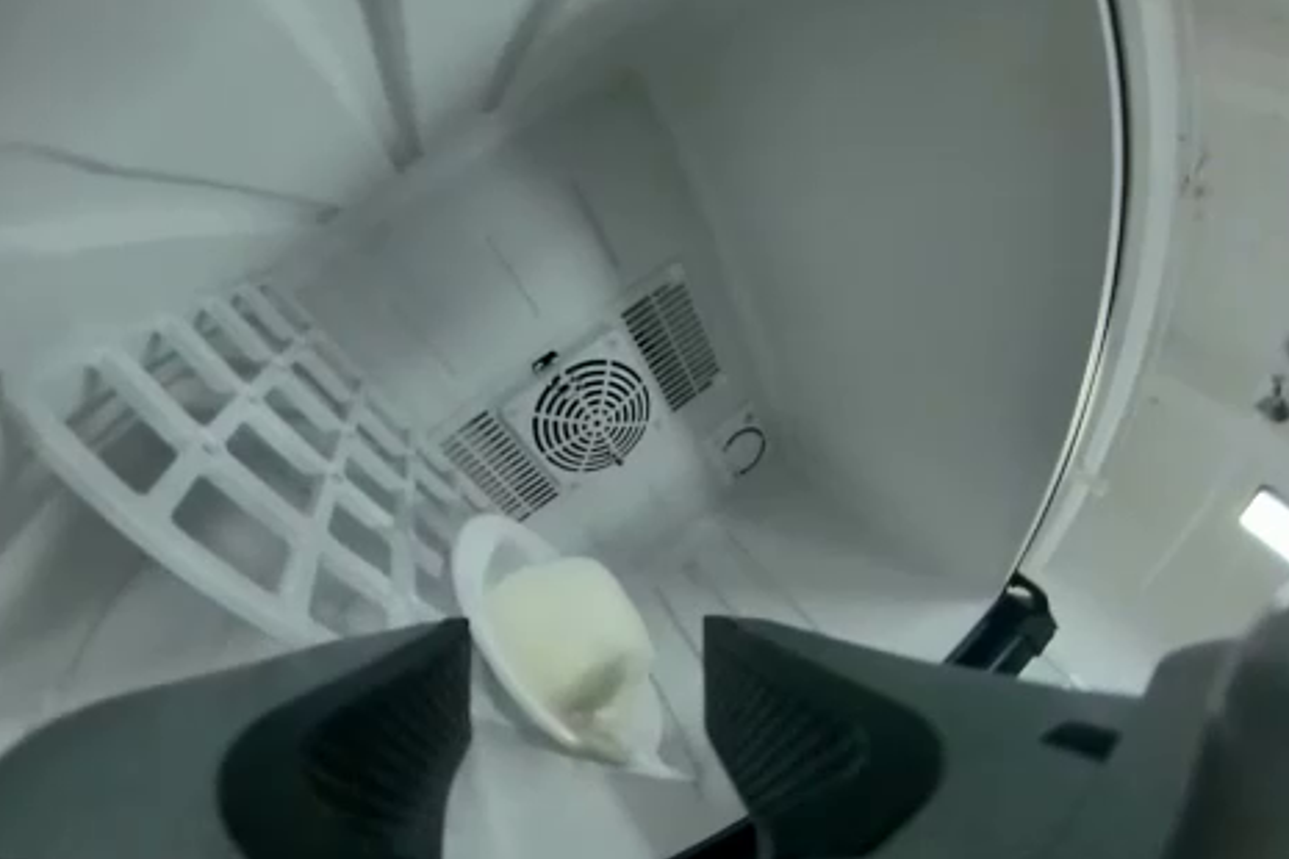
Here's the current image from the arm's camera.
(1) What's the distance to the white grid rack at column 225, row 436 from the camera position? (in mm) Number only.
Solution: 84
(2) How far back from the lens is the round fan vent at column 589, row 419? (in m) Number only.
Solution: 0.265
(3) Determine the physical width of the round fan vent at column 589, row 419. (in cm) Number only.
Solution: 8.1
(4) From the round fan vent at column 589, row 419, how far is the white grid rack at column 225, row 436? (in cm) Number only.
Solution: 20.0
